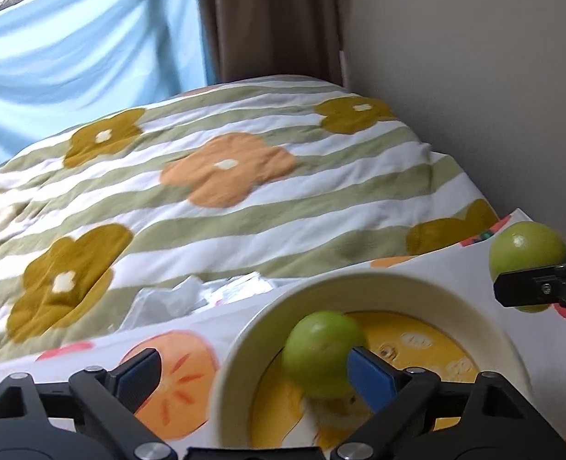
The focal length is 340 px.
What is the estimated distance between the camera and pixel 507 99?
655 millimetres

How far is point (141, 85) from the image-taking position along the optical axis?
4.148ft

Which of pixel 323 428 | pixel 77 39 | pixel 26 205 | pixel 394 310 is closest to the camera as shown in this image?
pixel 323 428

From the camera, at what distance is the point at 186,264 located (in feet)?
1.760

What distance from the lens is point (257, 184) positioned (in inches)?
27.30

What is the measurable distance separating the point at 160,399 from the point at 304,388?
4.02 inches

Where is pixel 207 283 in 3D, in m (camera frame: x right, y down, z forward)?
(-0.111, 0.078, 0.496)

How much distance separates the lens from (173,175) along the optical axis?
72.9 cm

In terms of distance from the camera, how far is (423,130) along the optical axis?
1.005 m

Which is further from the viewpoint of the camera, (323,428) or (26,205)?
(26,205)

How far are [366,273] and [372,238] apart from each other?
334mm

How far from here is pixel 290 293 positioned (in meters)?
0.224

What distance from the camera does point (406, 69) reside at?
0.965 meters

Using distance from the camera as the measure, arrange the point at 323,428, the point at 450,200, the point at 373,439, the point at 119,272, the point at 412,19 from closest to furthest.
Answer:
1. the point at 373,439
2. the point at 323,428
3. the point at 119,272
4. the point at 450,200
5. the point at 412,19

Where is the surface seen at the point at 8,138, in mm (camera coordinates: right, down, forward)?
(-1156, -446, 1093)

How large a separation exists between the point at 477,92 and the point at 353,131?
0.363 m

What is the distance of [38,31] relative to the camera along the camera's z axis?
0.920m

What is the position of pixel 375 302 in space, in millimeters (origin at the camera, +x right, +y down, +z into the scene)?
(68, 51, 240)

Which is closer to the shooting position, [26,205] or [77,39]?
[26,205]

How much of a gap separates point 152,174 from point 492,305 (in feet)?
2.331

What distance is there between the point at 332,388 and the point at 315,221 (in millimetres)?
437

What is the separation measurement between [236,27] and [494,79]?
89.0cm

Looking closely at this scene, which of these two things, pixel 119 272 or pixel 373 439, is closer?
pixel 373 439
